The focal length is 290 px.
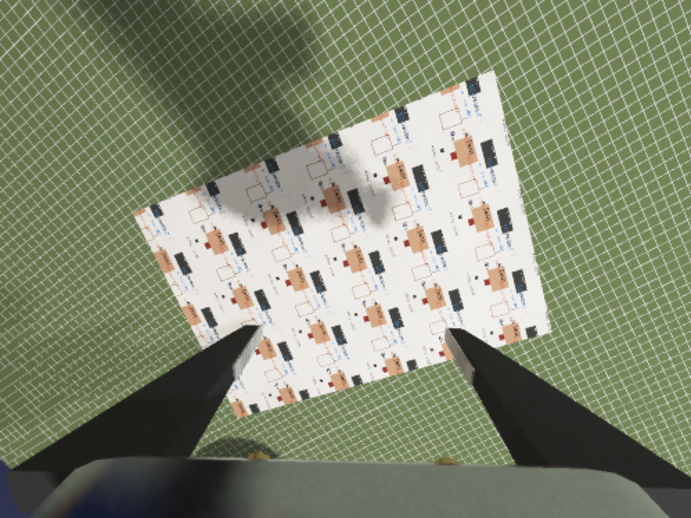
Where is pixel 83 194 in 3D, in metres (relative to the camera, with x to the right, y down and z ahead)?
(-0.214, -0.053, 0.241)

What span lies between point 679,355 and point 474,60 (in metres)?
0.293

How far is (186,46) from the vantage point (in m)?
0.210

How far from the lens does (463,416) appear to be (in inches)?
10.55

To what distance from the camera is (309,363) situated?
0.870 ft

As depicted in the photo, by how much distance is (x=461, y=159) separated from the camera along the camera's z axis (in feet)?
0.705

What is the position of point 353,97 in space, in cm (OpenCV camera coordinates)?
(0.7, -11.7, 21.0)

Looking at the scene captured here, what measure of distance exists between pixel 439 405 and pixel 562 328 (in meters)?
0.125

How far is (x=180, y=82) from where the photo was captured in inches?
8.50

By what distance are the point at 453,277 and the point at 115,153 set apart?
0.944ft

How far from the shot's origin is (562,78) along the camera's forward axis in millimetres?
198

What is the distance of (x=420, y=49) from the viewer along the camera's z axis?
200 millimetres

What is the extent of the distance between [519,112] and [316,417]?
0.307m

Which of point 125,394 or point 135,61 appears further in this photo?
point 125,394

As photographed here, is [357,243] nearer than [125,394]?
Yes

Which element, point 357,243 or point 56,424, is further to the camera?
point 56,424

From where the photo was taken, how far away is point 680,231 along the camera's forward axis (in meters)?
0.217

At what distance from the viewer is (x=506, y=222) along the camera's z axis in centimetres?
22.4

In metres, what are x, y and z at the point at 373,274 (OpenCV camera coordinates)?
(0.024, 0.014, 0.241)

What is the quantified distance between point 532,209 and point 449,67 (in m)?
0.121

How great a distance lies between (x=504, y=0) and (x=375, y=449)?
0.376 meters
